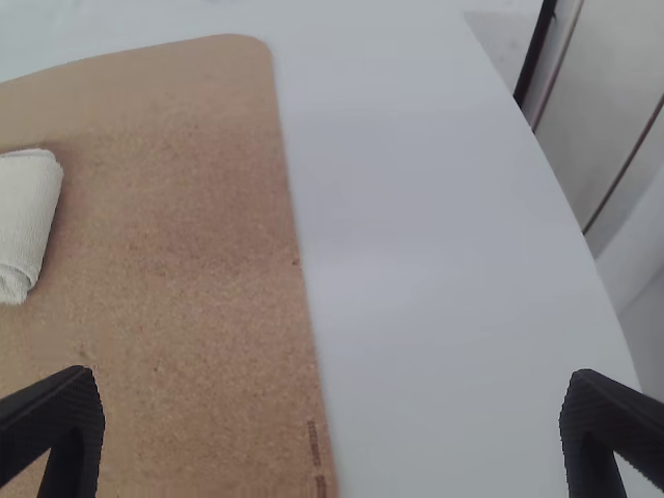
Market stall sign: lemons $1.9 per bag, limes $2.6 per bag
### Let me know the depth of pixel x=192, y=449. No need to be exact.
From the viewpoint of this photo, pixel x=192, y=449 is 26 cm away.

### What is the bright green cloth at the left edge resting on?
The cloth is white, not green; it's on the brown mat.

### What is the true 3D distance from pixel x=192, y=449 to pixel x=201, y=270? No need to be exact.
Pixel x=192, y=449 and pixel x=201, y=270 are 10 cm apart.

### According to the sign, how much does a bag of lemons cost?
$1.9

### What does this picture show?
A brown, cork-like mat lies on a white surface with a folded white cloth at the left edge, and dark gripper fingers show in the lower corners.

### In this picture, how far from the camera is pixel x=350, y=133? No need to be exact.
The camera is separated from pixel x=350, y=133 by 38 cm.

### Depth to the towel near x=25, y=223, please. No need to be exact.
In camera coordinates, the towel near x=25, y=223 has a depth of 30 cm.

